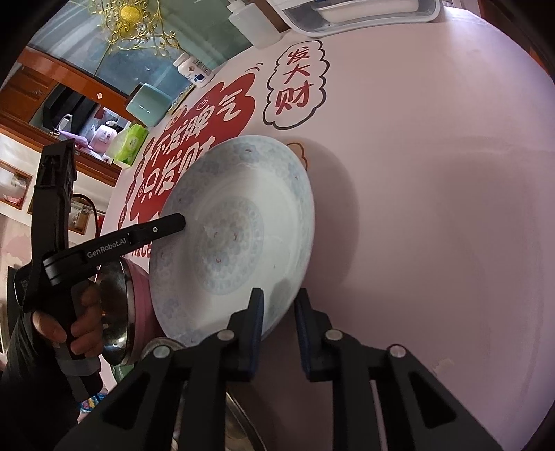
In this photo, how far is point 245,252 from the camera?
0.155 m

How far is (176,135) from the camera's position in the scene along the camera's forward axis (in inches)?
13.64

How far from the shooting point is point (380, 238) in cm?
11.6

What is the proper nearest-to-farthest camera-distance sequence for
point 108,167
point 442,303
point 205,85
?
1. point 442,303
2. point 205,85
3. point 108,167

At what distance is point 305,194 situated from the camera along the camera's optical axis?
117 mm

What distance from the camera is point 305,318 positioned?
0.089 m

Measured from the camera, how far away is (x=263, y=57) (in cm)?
27.8

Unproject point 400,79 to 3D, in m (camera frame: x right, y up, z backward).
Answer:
(0.113, 0.147, -0.129)

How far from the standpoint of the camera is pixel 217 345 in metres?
0.068

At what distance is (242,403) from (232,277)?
10.6 centimetres

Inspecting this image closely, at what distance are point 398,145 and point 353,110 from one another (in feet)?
0.178

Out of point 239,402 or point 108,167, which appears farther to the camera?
point 108,167

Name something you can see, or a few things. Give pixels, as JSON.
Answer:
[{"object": "steel bowl", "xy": [115, 311]}]

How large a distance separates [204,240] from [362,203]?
136 mm

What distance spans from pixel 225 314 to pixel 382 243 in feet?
0.388

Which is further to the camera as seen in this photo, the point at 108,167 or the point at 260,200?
the point at 108,167

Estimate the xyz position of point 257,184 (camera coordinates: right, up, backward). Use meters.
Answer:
(-0.017, 0.043, -0.163)

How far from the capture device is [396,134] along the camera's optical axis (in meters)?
0.123
